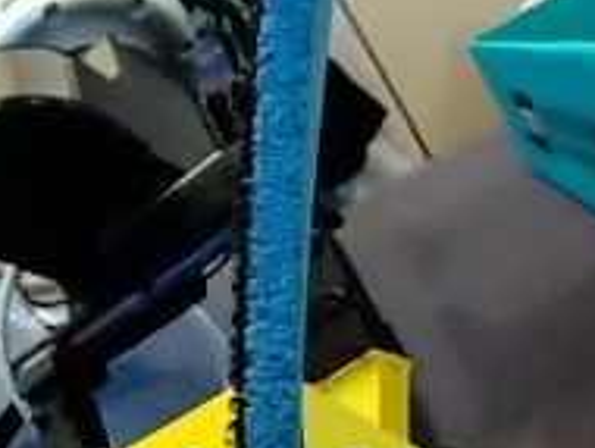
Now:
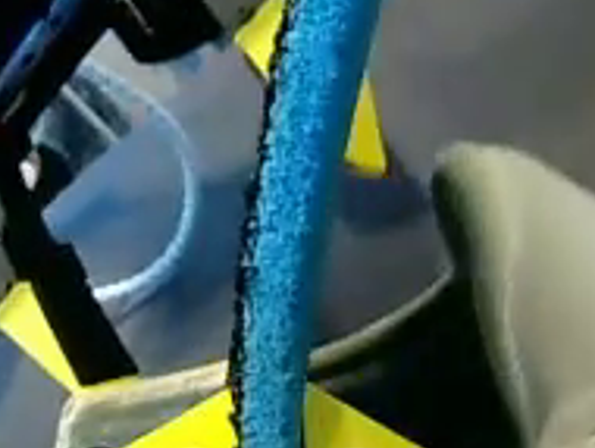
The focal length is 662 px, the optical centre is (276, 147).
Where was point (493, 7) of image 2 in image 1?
[536, 277]
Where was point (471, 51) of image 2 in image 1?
[508, 319]
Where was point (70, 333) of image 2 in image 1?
out of view
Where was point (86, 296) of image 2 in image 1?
out of view
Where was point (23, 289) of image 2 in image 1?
out of view
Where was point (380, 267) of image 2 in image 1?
out of view
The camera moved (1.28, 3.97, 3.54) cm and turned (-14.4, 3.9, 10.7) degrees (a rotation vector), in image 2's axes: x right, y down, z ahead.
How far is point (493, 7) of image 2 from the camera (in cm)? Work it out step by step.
Same point in image 1: (536, 277)
Lens distortion: too large to triangulate
Estimated depth ≈ 40.9 cm
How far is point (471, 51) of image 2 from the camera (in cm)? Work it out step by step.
Same point in image 1: (508, 319)
Lens distortion: too large to triangulate
Estimated depth ≈ 38.8 cm
